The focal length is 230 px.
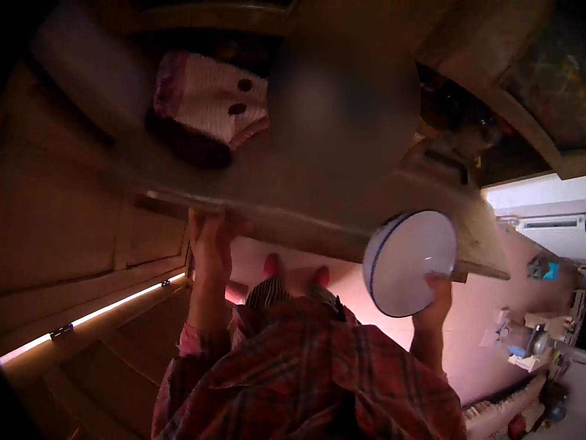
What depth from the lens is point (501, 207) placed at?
1.271 metres

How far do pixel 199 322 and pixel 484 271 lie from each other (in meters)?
0.532

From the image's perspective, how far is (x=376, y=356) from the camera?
25.0 centimetres

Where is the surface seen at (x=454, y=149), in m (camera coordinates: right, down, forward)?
(0.431, -0.200, 0.476)

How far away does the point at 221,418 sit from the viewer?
5.97 inches

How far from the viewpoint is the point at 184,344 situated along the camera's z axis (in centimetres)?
29.4

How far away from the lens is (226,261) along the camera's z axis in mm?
323

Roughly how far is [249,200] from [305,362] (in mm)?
254

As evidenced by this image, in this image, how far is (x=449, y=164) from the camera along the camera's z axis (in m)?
0.483

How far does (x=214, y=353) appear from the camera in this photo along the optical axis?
0.995ft

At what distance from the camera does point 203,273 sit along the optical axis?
29.0 centimetres

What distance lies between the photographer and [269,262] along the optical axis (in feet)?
4.191

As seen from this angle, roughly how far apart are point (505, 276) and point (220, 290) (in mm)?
585

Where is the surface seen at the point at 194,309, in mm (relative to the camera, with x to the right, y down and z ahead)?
(-151, 131, 298)

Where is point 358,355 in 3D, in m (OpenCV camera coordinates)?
(0.083, 0.178, 0.250)
